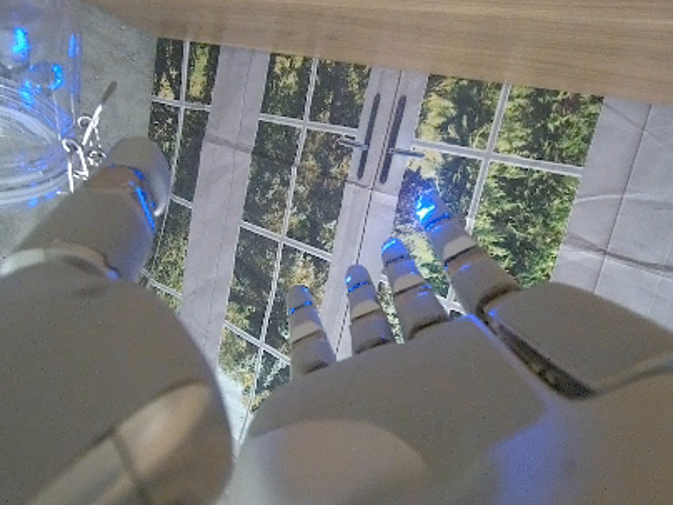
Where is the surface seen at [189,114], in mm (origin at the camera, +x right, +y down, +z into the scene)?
(-325, -282, 856)

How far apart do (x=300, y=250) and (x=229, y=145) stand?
27.2 centimetres

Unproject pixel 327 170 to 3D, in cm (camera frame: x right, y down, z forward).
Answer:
(-1.4, -12.8, 64.3)

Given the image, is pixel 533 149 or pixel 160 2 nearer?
pixel 533 149

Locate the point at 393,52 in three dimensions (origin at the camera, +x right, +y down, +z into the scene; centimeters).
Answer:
(8.0, -25.0, 50.7)

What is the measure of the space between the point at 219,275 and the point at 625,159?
0.71 m

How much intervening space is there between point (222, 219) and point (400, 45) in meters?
0.48

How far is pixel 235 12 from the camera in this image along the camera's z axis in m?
0.56

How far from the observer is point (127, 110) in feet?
3.00

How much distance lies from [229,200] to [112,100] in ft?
1.25

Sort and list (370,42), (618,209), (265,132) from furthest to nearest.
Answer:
(265,132) → (370,42) → (618,209)

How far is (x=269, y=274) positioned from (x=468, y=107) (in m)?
0.44

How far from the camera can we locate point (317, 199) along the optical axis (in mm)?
655

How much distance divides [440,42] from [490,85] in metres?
0.11

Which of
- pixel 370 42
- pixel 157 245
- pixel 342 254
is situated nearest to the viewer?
pixel 370 42

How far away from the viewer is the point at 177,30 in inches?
30.53

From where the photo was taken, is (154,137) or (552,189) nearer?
(552,189)

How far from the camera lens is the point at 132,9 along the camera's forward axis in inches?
28.93

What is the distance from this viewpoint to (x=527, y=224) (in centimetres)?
46.7

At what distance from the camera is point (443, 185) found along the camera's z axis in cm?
52.9

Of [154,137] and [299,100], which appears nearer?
[299,100]

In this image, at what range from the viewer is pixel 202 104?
83.1 centimetres

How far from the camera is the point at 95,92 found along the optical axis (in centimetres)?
86.1
